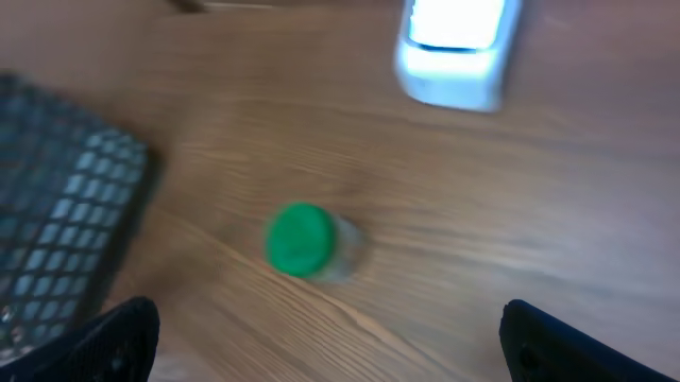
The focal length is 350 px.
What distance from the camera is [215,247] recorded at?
0.465 meters

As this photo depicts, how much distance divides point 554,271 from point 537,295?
0.078 ft

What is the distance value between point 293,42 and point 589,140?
40.1 cm

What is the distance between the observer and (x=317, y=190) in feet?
1.351

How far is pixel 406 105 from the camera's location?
15.27 inches

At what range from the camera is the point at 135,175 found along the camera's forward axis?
0.531 metres

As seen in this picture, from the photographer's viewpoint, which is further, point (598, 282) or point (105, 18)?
point (105, 18)

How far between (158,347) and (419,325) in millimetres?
360

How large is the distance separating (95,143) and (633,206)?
603 millimetres

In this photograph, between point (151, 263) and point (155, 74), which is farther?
point (155, 74)

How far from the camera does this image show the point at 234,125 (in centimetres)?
52.4

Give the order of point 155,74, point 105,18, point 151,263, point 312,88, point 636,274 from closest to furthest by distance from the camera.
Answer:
point 636,274
point 312,88
point 151,263
point 155,74
point 105,18

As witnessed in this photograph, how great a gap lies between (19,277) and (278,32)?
49.2 cm

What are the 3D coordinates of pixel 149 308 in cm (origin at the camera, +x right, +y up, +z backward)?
(-4.9, -3.1, -9.0)

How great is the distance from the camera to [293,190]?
429mm

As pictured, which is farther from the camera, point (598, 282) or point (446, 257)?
point (446, 257)

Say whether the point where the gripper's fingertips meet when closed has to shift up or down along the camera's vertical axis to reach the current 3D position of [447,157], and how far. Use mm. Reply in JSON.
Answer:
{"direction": "up", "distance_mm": 67}

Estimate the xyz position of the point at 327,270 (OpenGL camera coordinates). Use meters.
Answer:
(-0.008, -0.070, -0.302)

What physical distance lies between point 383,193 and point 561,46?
221 mm

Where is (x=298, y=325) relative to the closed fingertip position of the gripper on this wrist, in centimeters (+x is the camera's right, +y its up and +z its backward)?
(-4.2, -11.1, -27.6)

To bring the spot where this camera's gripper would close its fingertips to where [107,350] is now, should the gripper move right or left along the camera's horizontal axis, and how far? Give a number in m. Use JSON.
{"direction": "left", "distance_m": 0.049}

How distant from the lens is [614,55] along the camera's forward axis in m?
0.300

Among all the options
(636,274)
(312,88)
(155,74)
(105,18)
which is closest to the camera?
(636,274)

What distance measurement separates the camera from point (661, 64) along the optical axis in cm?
28.1

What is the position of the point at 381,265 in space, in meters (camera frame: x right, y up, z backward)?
(0.045, -0.076, -0.346)

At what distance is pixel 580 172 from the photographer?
0.286 m

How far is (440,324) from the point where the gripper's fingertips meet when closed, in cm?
24.3
